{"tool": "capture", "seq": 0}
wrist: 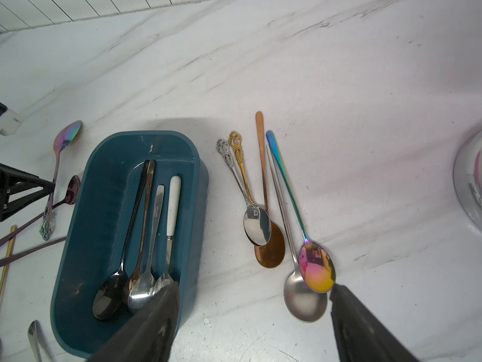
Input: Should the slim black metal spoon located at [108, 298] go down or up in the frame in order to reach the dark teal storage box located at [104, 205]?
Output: up
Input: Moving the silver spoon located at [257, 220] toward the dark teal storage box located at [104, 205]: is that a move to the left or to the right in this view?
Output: left
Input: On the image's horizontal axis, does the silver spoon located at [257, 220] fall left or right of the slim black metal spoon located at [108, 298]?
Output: right
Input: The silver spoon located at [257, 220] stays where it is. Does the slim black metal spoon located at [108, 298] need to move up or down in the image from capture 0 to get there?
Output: up
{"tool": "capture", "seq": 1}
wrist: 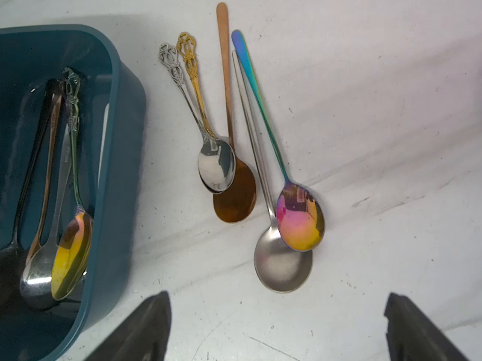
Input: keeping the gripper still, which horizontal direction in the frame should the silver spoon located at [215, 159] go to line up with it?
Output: right
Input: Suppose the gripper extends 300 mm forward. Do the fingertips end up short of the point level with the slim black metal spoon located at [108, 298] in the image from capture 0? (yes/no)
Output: no
